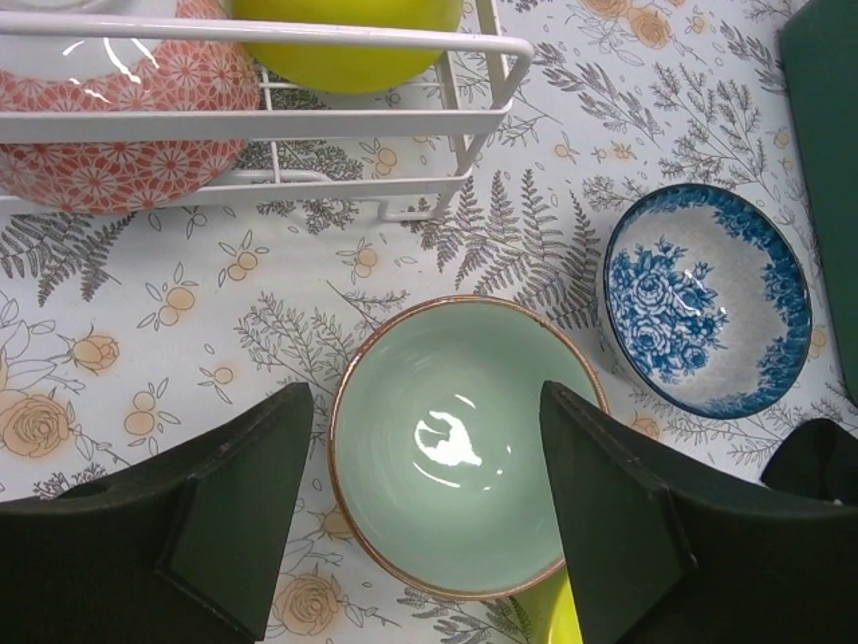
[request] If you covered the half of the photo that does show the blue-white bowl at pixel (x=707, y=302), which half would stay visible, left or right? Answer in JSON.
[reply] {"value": "left"}
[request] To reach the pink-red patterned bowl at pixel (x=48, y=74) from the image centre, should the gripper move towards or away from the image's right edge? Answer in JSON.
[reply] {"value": "away from"}
